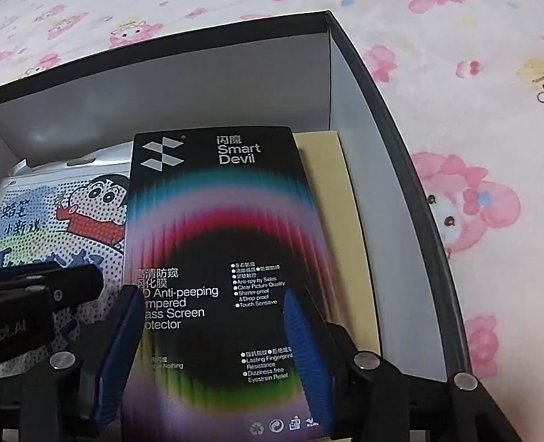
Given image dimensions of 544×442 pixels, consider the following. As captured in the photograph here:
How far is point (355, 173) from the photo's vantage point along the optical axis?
0.682ft

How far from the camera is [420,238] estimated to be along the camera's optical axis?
119 millimetres

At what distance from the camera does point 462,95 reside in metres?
0.231

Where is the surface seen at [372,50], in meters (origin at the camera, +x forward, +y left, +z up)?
(0.299, -0.102, 0.159)

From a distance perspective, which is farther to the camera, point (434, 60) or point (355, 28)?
point (355, 28)

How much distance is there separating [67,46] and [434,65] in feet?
1.631

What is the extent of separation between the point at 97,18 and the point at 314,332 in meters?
0.611

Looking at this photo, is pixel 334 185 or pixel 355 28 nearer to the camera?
pixel 334 185

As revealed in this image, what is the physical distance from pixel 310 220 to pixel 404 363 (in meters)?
0.086

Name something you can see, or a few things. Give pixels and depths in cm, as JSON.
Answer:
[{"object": "black storage box", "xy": [162, 52], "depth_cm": 20.7}, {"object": "cartoon-printed packet", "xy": [48, 222], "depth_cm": 20.5}, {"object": "tan flat carton", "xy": [338, 211], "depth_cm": 20.9}]

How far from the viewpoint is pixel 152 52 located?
0.207m

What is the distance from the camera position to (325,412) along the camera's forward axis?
70 mm

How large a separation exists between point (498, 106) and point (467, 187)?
8.0 centimetres

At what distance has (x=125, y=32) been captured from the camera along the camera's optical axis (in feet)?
1.380

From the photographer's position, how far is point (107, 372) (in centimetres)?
7.1

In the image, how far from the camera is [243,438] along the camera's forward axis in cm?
11.8

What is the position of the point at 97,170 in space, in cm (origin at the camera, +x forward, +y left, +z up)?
(22.5, 12.3, 3.6)

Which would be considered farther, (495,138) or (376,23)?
(376,23)
